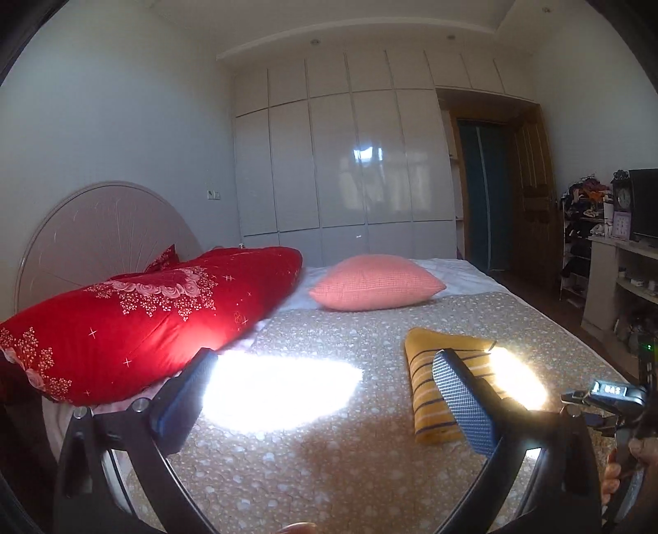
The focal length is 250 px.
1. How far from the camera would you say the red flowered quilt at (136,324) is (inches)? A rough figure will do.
Looks like 16in.
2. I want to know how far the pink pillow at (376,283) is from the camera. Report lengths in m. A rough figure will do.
Estimated at 0.76m.
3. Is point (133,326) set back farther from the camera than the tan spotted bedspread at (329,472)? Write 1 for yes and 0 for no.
1
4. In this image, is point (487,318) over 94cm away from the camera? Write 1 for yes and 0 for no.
0
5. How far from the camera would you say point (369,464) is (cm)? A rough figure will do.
It's about 26cm away.
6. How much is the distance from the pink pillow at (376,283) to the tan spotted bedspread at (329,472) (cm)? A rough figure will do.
Roughly 57cm.
